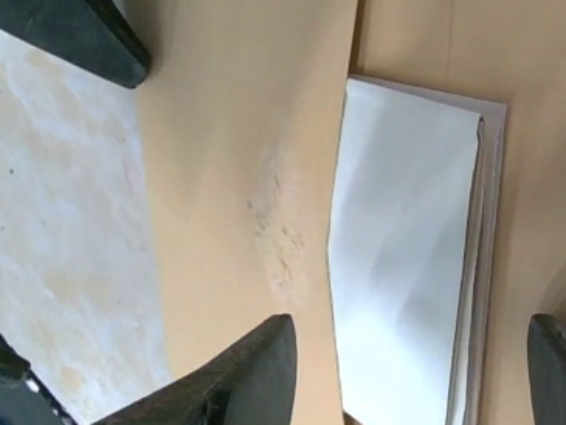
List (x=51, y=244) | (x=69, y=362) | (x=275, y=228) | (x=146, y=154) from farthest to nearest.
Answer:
(x=69, y=362), (x=51, y=244), (x=146, y=154), (x=275, y=228)

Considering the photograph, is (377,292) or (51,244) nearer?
(377,292)

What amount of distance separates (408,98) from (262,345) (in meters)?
0.06

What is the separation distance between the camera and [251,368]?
11.0cm

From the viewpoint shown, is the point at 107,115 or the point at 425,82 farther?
the point at 107,115

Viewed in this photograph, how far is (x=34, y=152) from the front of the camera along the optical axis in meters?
0.28

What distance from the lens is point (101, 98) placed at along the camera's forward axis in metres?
0.24

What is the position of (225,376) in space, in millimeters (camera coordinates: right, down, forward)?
(-8, 25, 106)

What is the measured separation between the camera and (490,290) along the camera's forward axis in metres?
0.15

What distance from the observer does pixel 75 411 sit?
34.8 centimetres

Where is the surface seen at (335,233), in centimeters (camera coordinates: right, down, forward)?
(1.4, 0.5, 17.4)

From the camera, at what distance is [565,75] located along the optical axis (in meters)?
0.12

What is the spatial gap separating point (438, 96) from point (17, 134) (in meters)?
0.20

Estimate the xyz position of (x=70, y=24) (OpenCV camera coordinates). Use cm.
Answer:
(-5.5, -5.0, 19.6)

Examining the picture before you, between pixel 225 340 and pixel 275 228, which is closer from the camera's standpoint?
pixel 275 228

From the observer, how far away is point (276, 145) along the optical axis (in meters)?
0.18

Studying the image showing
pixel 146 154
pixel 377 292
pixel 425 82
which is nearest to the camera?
pixel 425 82

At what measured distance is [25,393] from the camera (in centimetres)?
38.0

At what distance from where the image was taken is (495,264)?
0.477ft

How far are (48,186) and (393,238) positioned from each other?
17.0 cm

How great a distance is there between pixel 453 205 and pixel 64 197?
0.583 ft

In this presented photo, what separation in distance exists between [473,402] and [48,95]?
0.601 feet

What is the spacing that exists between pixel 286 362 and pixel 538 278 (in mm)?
56
